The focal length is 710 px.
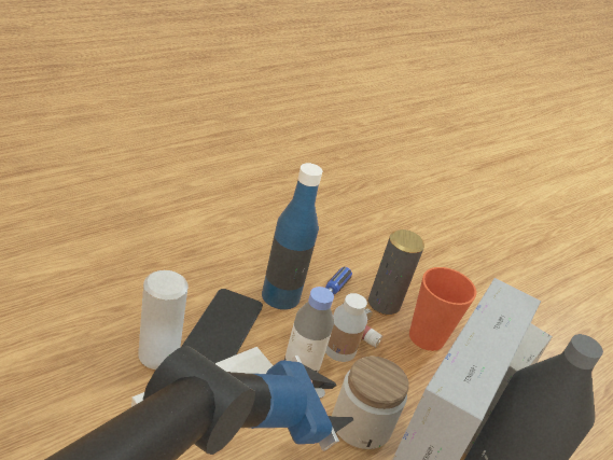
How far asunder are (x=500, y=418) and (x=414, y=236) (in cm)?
39.0

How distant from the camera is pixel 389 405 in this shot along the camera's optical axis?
0.837 m

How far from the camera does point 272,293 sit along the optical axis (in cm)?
105.0

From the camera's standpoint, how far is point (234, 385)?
601 mm

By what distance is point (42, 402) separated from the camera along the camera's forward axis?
849 mm

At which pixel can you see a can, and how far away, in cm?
[162,317], 86.1 cm

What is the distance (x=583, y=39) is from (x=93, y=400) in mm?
2130

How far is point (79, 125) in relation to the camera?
135.4cm

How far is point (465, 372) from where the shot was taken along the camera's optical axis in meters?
0.633

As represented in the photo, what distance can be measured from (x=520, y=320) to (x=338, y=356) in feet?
1.130

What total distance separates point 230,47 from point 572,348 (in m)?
1.328

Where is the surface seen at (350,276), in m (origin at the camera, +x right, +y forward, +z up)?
(0.071, 1.137, -0.075)

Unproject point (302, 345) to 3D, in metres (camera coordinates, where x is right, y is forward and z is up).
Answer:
(-0.006, 0.915, -0.150)

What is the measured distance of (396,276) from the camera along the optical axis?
1.047 m

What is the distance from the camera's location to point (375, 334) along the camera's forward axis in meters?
1.029

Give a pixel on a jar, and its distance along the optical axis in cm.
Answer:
(372, 401), 83.3 cm

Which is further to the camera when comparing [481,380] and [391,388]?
[391,388]

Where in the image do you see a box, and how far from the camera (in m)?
[444,424], 0.615 m
